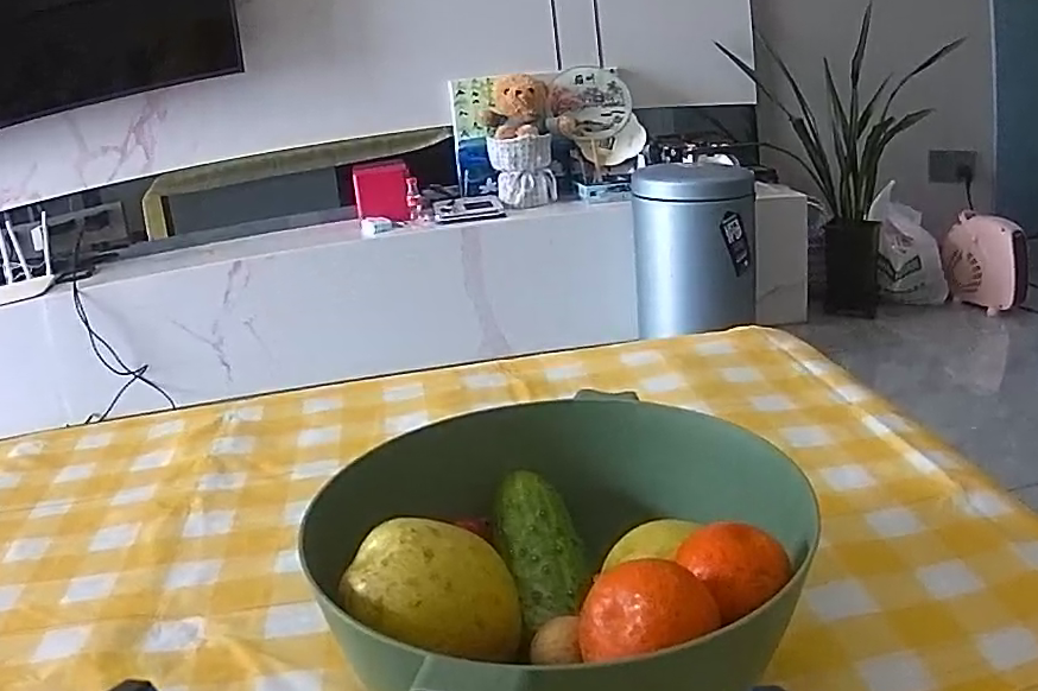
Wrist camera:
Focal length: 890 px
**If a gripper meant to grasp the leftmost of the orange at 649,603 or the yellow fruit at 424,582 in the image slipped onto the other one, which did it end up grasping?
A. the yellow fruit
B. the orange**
B. the orange

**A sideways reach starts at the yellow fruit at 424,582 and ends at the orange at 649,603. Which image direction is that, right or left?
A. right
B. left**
A. right

